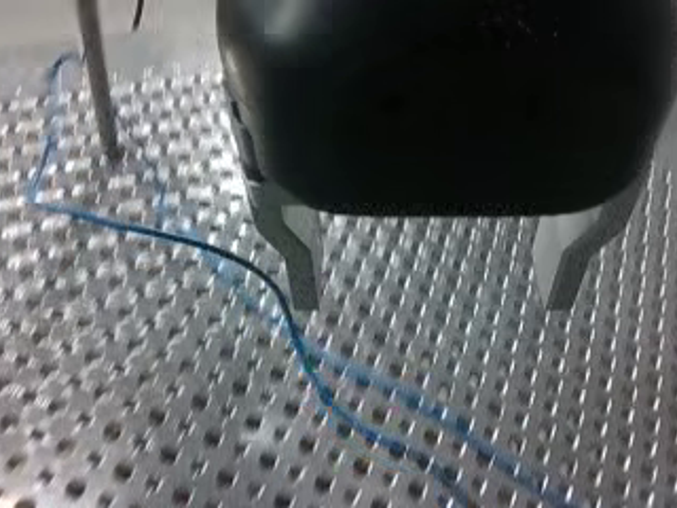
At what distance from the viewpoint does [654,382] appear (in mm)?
359

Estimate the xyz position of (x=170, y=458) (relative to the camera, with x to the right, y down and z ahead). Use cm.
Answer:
(-7.8, 9.5, 30.3)

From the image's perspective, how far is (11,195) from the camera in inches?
14.90

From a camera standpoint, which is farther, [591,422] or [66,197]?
[66,197]

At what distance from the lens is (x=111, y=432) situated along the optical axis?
0.31 meters

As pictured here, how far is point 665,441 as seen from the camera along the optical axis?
0.34 m

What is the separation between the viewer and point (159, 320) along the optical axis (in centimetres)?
34.2

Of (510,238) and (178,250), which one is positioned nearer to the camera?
(178,250)

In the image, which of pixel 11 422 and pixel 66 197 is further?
pixel 66 197

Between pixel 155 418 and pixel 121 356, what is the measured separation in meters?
0.04

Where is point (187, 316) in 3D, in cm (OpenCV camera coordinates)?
(-8.0, 3.3, 34.5)

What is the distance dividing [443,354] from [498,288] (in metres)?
0.06

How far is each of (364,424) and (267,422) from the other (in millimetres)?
48

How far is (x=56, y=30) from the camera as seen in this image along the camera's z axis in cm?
47.2

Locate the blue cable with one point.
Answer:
(276, 307)

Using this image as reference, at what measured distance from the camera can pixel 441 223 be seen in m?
0.41

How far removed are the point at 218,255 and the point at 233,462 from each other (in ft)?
0.39

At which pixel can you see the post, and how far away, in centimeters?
[94,81], 36.7 centimeters

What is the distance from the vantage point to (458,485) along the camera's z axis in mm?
307
